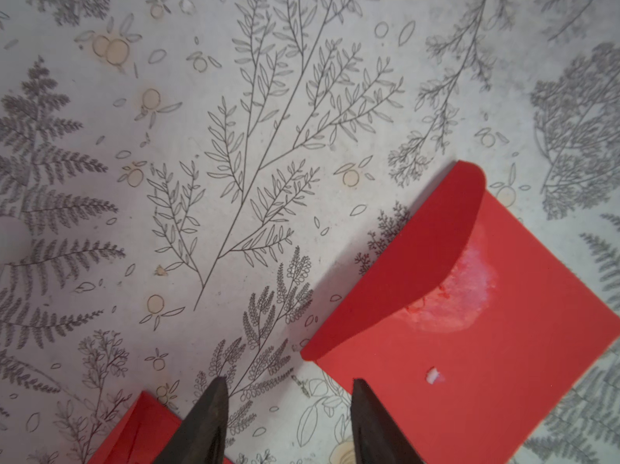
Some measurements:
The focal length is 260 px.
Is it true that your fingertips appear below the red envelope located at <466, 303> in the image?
yes
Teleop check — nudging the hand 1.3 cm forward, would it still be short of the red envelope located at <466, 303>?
yes
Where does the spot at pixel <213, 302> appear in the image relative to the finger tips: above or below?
above
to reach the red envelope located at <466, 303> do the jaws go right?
yes
